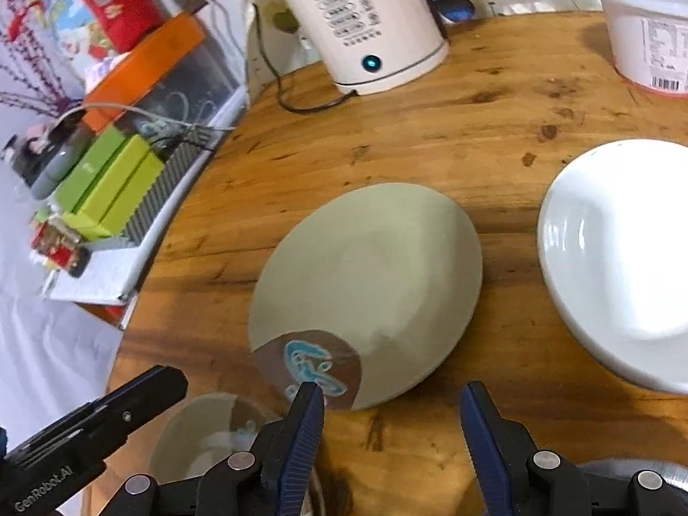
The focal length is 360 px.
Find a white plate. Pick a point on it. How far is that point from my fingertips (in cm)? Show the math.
Where the fingertips would meet: pixel (390, 397), depth: about 12.9 cm
White plate: pixel (367, 294), depth: about 21.0 cm
Forward = object depth - fingertip depth = 21.0 - 12.9 = 8.1 cm
Right of the fingertips: about -1.3 cm
Down from the fingertips: about -3.8 cm
Total distance = sqrt(forward^2 + right^2 + down^2) = sqrt(8.1^2 + (-1.3)^2 + (-3.8)^2) = 9.0 cm
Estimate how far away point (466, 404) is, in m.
0.111
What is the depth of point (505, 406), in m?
0.158
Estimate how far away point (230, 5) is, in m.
0.445
